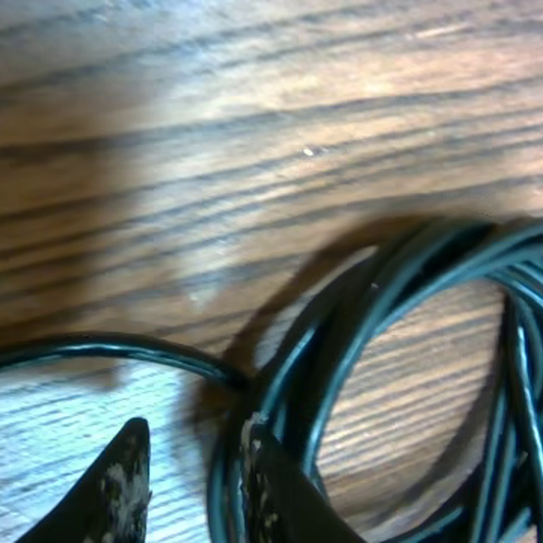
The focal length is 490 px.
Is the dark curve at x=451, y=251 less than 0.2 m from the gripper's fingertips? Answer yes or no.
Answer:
yes
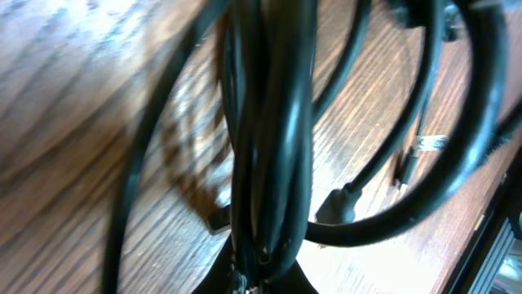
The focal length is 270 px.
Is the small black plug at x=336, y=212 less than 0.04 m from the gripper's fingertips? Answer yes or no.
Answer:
no
